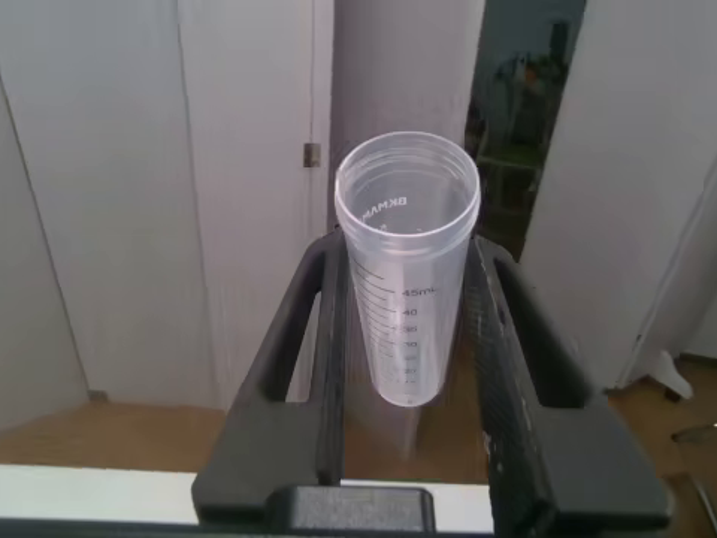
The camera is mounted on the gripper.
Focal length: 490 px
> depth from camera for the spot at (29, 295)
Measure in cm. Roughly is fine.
127
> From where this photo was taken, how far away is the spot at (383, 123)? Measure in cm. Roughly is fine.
99
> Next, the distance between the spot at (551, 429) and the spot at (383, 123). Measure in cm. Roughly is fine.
97
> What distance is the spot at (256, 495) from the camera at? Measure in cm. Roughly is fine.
7
